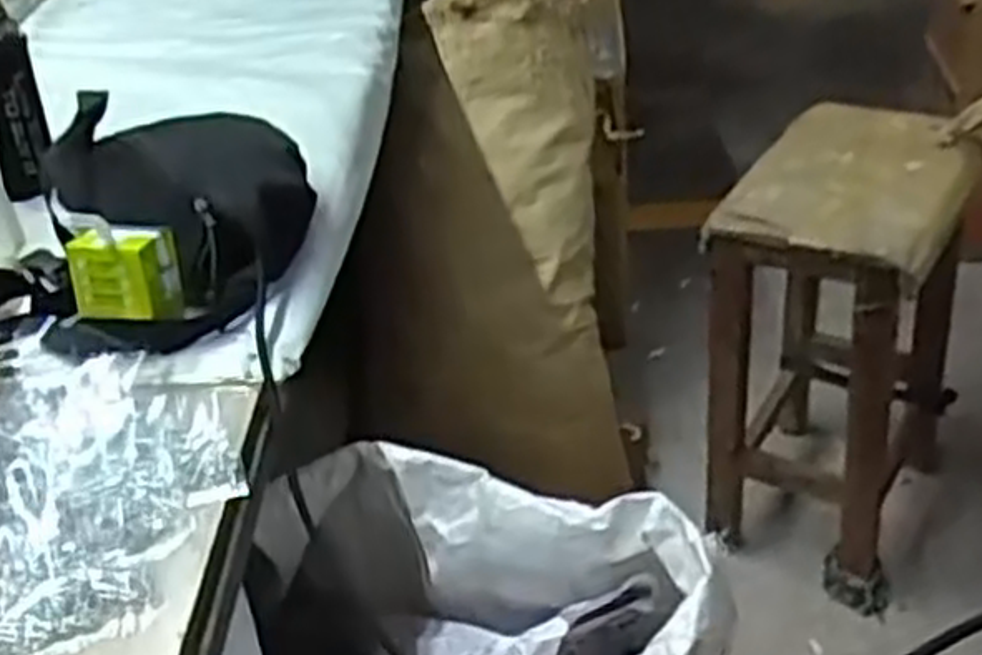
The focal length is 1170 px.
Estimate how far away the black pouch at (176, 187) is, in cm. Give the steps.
Opposite edges: (43, 194), (316, 194)
Actual size ≈ 18.8 cm
Size in pixels = 316 − 43 = 273 px
Distance = focal length × actual size / size in pixels = 1170 × 18.8 / 273 = 80.6 cm
